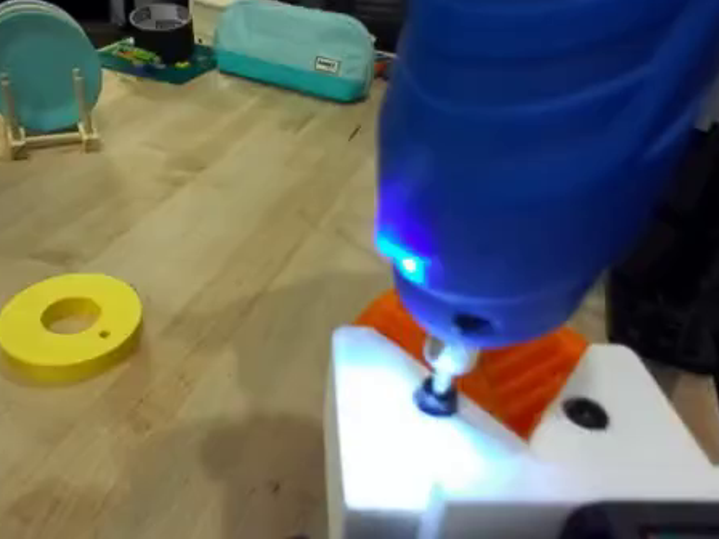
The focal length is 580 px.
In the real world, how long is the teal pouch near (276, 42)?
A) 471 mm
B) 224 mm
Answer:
B
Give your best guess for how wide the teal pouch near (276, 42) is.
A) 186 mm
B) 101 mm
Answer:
B
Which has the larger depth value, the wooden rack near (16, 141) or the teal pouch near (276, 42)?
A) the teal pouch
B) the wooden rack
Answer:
A
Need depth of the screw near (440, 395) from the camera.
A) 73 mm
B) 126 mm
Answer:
B
